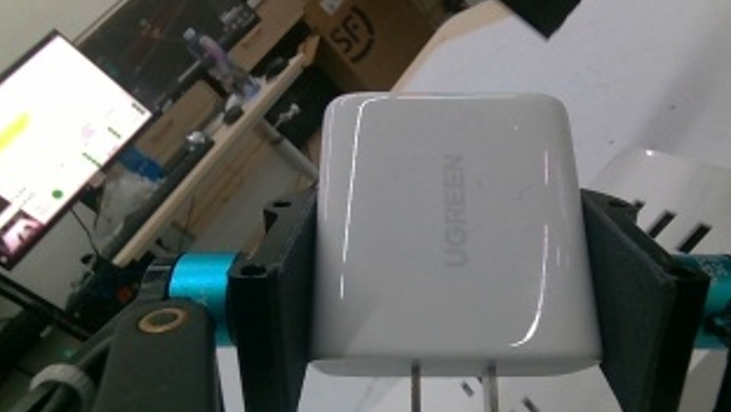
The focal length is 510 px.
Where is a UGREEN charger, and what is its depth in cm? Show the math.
Position in the image: (452, 295)
Opposite edges: (318, 235), (584, 235)
Size in pixels = 584 - 318 = 266 px
True size ≈ 4.3 cm
Distance = focal length × true size / size in pixels = 510 × 4.3 / 266 = 8.2 cm
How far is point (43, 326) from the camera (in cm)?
254.0
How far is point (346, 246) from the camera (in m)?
0.08
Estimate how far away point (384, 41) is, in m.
2.55
